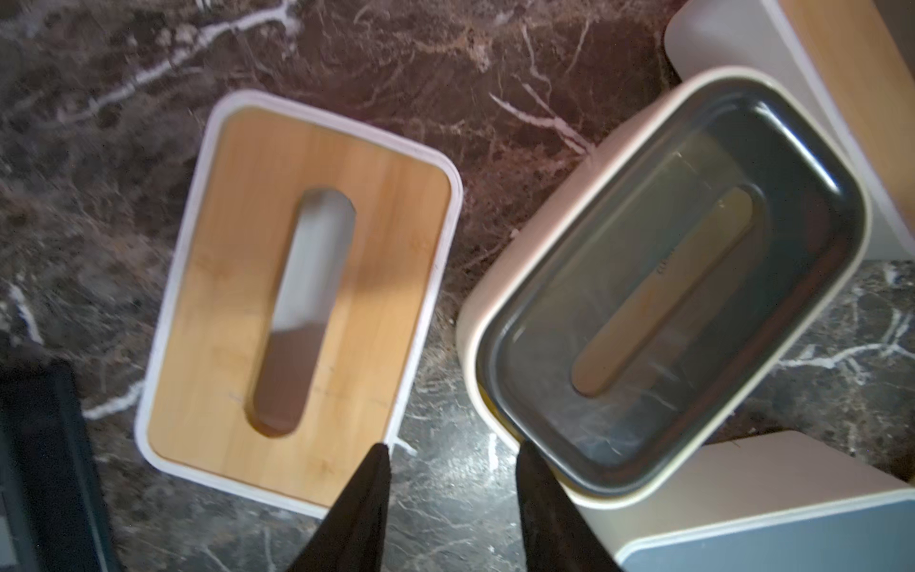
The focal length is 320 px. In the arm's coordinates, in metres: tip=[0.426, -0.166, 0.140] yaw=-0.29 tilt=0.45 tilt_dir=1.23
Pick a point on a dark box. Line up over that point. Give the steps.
Dark box: pixel (594, 276)
Going straight down, the gripper lands at: (445, 354)
Gap right in the picture ≈ 0.069 m
Gap up in the picture ≈ 0.050 m
Picture right, in the arm's axes = (cos(yaw), sin(yaw)) = (cos(-0.29), sin(-0.29)) = (0.958, -0.286)
Picture up, in the arm's axes = (-sin(yaw), cos(yaw)) = (0.286, 0.958)
Move = gap right × picture right + gap up × picture up = 0.069 × (0.958, -0.286) + 0.050 × (0.286, 0.958) = (0.080, 0.028) m
Goal = tip + move = (0.426, -0.166) + (0.080, 0.028) = (0.506, -0.138) m
Distance to move = √(0.080² + 0.028²) = 0.085 m
Lined up before moving (within 0.02 m)? 0.085 ≥ 0.02, so no
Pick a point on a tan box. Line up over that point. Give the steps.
Tan box: pixel (223, 322)
Going straight down, the gripper lands at: (445, 354)
Gap right in the picture ≈ -0.110 m
Gap up in the picture ≈ 0.030 m
Picture right, in the arm's axes = (cos(yaw), sin(yaw)) = (cos(-0.29), sin(-0.29)) = (0.958, -0.286)
Picture up, in the arm's axes = (-sin(yaw), cos(yaw)) = (0.286, 0.958)
Move = gap right × picture right + gap up × picture up = -0.110 × (0.958, -0.286) + 0.030 × (0.286, 0.958) = (-0.097, 0.060) m
Goal = tip + move = (0.426, -0.166) + (-0.097, 0.060) = (0.329, -0.106) m
Distance to move = √((-0.097)² + 0.060²) = 0.114 m
Lined up before moving (within 0.02 m)? 0.114 ≥ 0.02, so no
